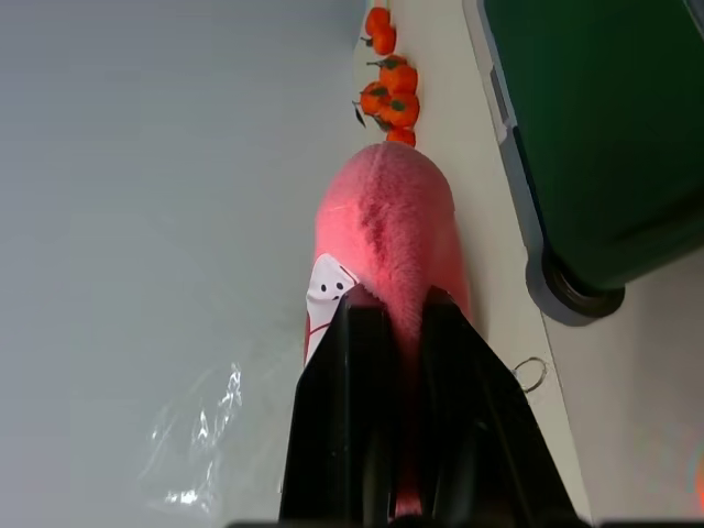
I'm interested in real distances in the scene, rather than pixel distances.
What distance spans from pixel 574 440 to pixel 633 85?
0.19m

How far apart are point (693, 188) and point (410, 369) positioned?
9.9 centimetres

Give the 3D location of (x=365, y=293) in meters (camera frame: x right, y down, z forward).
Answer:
(0.003, 0.005, 0.084)

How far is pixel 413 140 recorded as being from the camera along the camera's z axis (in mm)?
523

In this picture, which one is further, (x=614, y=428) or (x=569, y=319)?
(x=614, y=428)

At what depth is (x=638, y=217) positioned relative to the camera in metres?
0.13

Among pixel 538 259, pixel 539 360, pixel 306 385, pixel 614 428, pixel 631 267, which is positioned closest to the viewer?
pixel 306 385

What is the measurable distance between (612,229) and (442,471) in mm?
115

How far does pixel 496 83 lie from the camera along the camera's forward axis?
219 millimetres

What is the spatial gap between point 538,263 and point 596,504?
147 millimetres

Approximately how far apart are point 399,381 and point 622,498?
0.21m

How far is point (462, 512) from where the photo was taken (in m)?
0.06

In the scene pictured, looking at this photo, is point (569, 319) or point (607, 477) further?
point (607, 477)

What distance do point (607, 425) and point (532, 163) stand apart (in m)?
0.14

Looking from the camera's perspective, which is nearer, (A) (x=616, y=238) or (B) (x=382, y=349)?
(B) (x=382, y=349)

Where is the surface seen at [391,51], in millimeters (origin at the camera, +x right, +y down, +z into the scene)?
(58, -305, 612)

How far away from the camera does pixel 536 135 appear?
18.5cm

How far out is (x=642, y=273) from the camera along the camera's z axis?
142mm

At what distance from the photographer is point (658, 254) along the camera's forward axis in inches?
5.14

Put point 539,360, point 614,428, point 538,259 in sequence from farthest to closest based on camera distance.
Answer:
point 539,360 > point 614,428 > point 538,259

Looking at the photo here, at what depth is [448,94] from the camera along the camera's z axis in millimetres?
431

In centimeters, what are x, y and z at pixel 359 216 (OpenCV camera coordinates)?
(0.2, -1.0, 9.0)

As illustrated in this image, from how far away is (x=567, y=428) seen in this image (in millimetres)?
250
